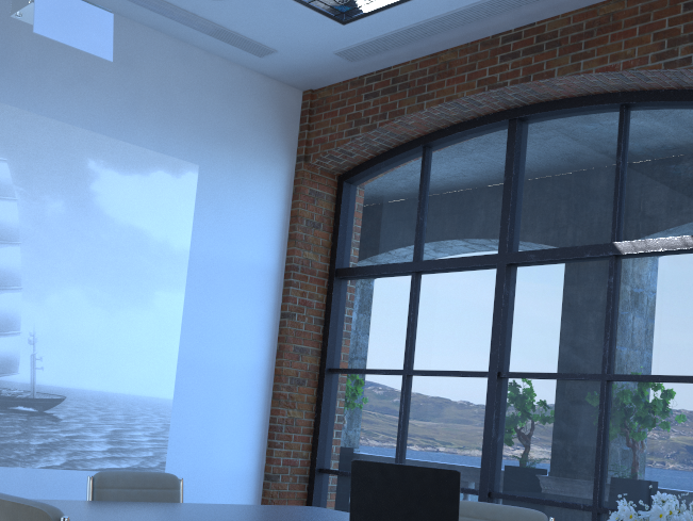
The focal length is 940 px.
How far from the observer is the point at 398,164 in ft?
25.5

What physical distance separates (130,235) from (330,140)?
6.15ft

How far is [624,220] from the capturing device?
6154mm

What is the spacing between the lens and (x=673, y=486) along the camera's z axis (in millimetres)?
5531

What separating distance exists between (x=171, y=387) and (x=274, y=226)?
1.62 m

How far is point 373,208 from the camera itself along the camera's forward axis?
7.90 metres

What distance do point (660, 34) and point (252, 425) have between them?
410cm

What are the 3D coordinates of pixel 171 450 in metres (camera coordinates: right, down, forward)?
(-1.31, 1.41, 6.94)

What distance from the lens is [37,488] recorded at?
6197 mm

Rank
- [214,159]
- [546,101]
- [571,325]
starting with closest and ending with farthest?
[571,325], [546,101], [214,159]

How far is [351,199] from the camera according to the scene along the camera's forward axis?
8.12 meters

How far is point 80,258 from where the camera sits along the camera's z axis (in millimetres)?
6556

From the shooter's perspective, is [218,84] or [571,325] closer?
[571,325]

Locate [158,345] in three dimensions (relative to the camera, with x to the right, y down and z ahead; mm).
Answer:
(-1395, 629, 6931)

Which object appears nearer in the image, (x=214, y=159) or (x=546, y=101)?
(x=546, y=101)

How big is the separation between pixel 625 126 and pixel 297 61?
259 cm

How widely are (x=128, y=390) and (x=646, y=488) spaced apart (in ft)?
11.8

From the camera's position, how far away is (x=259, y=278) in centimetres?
763

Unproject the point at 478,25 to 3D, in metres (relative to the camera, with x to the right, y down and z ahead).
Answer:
(0.89, -1.58, 6.56)

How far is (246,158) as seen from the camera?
7.63 meters

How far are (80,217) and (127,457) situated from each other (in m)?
1.73

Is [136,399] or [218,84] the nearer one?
[136,399]

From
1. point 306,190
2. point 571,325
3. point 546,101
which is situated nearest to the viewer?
point 571,325
